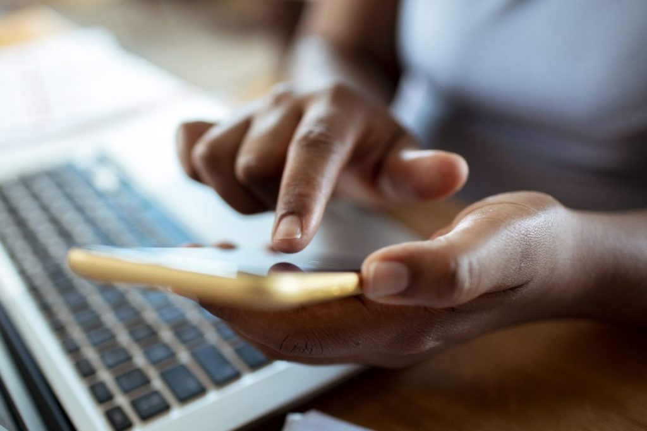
the smartphone at 222,274 depth (from camera) ... 35.3 cm
pixel 614,270 depth (from camera) ... 51.3 cm
pixel 391,324 depth (from camera) ... 44.7 cm
pixel 630,292 depth (from camera) ... 52.8 cm
pixel 383,324 depth (from camera) ... 44.7 cm
dist pixel 383,324 to the smartphone at 222,274 ... 11.9 cm
range pixel 630,292 to pixel 391,324 ... 16.1 cm
